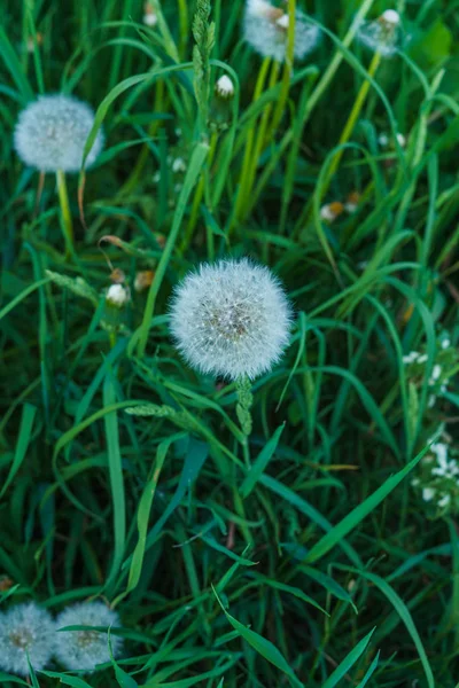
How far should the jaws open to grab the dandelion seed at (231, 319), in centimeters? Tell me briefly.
The dandelion seed at (231, 319) is roughly 4.7 centimeters across.
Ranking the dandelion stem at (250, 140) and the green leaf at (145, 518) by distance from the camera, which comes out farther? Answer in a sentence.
Of the two, the dandelion stem at (250, 140) and the green leaf at (145, 518), the farther is the dandelion stem.
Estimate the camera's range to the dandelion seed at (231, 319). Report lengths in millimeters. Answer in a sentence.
In camera coordinates, the dandelion seed at (231, 319) has a depth of 478 millimeters.
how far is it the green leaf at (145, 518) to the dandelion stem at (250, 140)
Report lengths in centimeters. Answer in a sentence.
Between the green leaf at (145, 518) and the dandelion stem at (250, 140), the distance is 21.0 centimeters.
